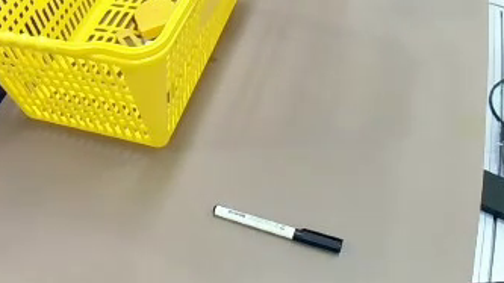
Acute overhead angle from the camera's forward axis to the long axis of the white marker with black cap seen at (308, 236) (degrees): 71
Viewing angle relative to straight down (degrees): 36
